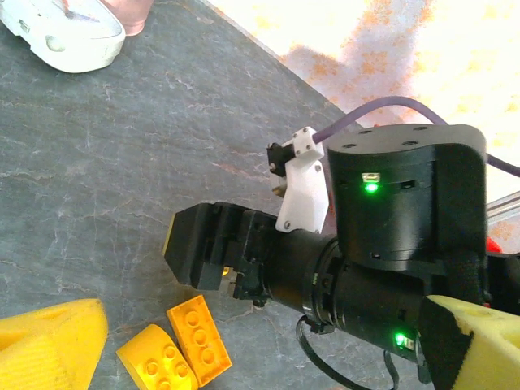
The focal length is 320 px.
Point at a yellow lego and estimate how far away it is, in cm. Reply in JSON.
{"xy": [197, 335], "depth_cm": 26.4}
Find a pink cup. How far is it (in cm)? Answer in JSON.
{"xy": [132, 12], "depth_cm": 36.6}
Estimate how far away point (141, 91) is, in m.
0.364
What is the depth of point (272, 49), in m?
0.603
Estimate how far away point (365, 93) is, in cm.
66.0
